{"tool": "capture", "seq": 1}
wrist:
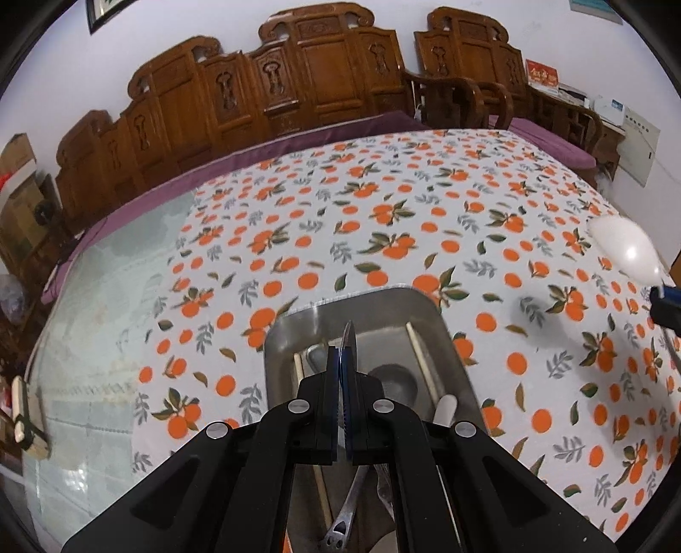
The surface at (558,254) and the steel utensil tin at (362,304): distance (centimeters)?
27.1 cm.
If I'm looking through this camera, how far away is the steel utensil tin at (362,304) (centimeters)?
19.4 cm.
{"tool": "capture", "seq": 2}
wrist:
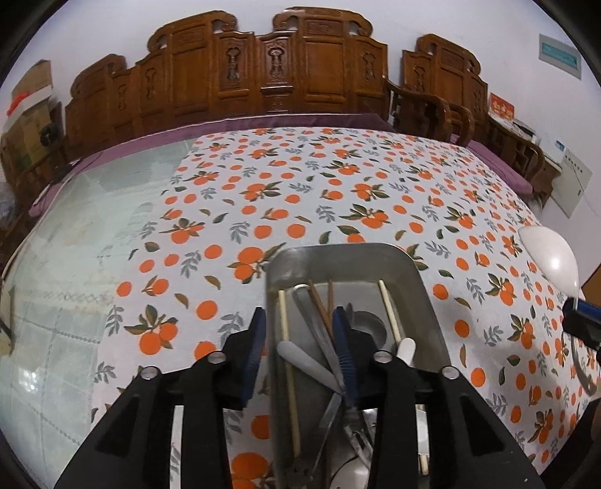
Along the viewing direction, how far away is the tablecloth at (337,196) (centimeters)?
32.6 cm.
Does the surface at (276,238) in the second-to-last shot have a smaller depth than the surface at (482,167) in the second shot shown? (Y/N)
Y.
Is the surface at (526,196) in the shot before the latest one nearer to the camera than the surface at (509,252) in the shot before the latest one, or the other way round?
The surface at (509,252) in the shot before the latest one.
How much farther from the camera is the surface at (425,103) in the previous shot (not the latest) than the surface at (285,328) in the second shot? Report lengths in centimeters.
62.0 cm.
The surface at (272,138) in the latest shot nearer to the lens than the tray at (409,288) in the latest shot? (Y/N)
N.
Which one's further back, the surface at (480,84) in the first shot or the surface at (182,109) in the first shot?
The surface at (182,109) in the first shot.
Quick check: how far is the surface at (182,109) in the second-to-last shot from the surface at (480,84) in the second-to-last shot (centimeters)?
124.0 cm.
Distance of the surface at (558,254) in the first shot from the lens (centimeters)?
24.4 cm.
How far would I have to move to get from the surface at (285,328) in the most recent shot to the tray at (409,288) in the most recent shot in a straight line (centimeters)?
11.3 cm.
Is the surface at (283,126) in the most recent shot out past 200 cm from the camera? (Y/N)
N.
